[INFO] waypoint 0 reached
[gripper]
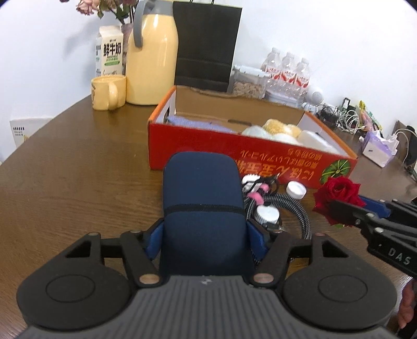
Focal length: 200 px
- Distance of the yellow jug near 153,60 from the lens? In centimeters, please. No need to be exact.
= 41
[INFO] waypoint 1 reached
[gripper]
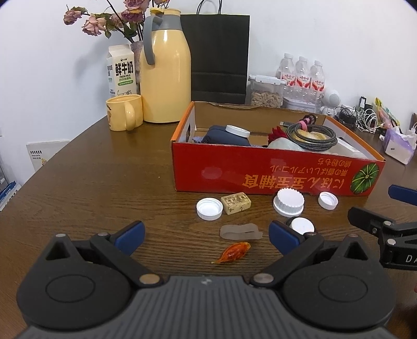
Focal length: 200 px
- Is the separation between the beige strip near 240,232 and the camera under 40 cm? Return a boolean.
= True
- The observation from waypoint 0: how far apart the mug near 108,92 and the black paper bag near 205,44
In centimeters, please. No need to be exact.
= 33
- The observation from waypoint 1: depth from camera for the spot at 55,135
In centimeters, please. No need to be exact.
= 78
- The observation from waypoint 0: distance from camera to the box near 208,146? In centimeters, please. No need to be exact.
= 24
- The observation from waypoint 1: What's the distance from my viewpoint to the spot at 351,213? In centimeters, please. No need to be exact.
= 15
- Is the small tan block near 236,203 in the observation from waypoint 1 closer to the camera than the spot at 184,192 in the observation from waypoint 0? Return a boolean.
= False
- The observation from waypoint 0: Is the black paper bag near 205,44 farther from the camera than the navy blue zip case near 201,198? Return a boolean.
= True
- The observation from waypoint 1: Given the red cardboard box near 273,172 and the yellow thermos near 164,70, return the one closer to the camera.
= red cardboard box
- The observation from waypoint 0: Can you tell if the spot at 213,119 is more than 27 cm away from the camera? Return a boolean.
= True
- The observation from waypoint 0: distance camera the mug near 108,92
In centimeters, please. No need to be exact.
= 39
